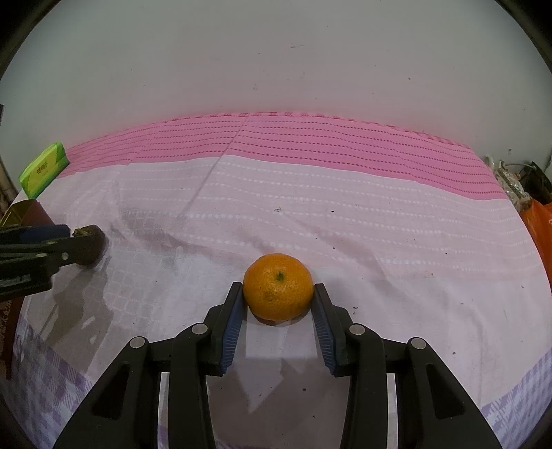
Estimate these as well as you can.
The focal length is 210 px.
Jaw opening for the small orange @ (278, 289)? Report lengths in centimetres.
4 cm
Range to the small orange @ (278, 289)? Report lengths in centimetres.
10 cm
